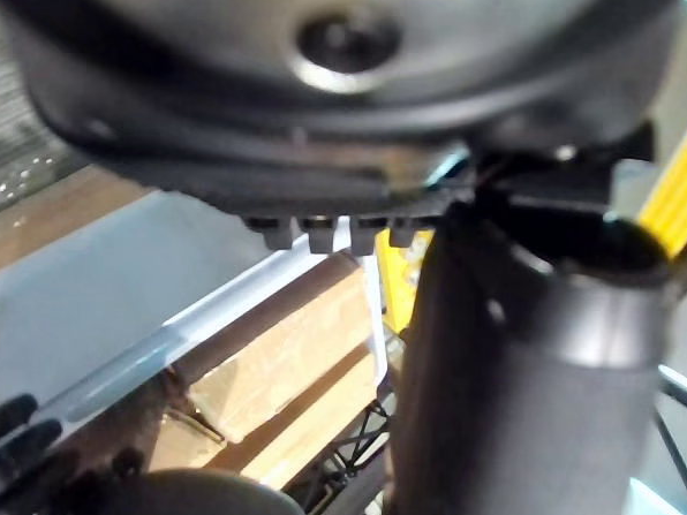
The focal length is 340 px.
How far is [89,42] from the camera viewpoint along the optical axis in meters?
0.044

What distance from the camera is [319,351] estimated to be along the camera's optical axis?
39.1 cm

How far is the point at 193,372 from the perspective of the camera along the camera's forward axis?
30.1 centimetres

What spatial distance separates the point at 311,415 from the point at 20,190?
638 millimetres

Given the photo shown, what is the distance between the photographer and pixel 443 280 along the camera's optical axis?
5.1cm

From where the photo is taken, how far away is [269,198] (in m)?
0.064

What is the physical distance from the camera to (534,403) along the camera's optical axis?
0.135 feet

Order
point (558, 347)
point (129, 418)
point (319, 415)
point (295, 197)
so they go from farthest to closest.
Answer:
1. point (319, 415)
2. point (129, 418)
3. point (295, 197)
4. point (558, 347)

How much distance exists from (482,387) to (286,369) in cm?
35.1

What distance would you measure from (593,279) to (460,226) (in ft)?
0.060

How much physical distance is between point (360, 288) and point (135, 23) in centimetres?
34.4

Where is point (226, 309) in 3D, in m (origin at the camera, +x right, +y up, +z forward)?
(-0.100, -0.045, 0.296)

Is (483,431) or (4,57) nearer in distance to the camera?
(483,431)

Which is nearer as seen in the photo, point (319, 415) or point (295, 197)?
point (295, 197)

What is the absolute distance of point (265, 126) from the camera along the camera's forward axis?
0.049 metres

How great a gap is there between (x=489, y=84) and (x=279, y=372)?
1.189 feet

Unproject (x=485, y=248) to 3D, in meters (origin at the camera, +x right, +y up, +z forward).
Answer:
(0.019, 0.001, 0.046)

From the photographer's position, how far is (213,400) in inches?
12.67

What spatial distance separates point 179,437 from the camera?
12.53 inches

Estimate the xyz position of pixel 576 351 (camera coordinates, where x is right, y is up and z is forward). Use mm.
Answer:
(27, -11, 39)

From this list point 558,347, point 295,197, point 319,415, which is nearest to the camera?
point 558,347

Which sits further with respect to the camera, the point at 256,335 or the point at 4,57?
the point at 4,57
